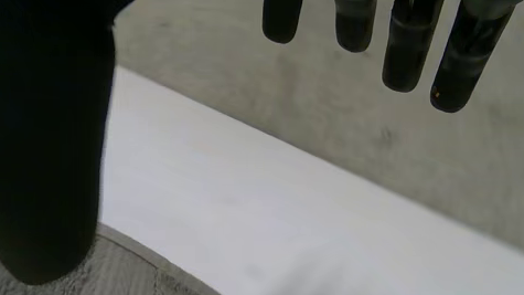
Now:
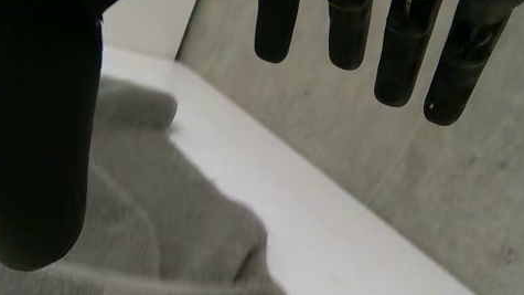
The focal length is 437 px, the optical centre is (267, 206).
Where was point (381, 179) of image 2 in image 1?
[260, 96]
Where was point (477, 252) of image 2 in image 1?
[362, 142]
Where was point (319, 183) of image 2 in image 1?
[201, 116]
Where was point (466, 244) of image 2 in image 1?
[351, 137]
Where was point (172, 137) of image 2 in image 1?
hidden
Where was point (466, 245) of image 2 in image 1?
[351, 138]
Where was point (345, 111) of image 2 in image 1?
[208, 35]
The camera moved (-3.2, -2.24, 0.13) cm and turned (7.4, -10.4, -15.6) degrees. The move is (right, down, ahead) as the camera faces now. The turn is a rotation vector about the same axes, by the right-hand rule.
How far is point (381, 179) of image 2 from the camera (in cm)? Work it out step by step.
In image 1: (260, 96)
Lens distortion: small
Without the rotation = (260, 96) rotated by (-7.4, 10.4, 15.6) degrees = (361, 165)
Shift in x = 361 - 381 = -20 px
Pixels from centre = 361 - 267 = 94 px
Depth = (focal length * move right - pixels from centre * move ahead) / shift = (437 * (-3.2) - 94 * 0.13) / (-20) = (-1398.4 - 12.22) / (-20) = -1410.62 / (-20) = 70.5 cm
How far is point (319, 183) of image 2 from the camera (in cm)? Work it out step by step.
In image 1: (201, 116)
Lens distortion: small
Without the rotation = (201, 116) rotated by (-7.4, 10.4, 15.6) degrees = (299, 170)
Shift in x = 299 - 319 = -20 px
Pixels from centre = 299 - 267 = 32 px
Depth = (focal length * move right - pixels from centre * move ahead) / shift = (437 * (-3.2) - 32 * 0.13) / (-20) = (-1398.4 - 4.16) / (-20) = -1402.56 / (-20) = 70.1 cm
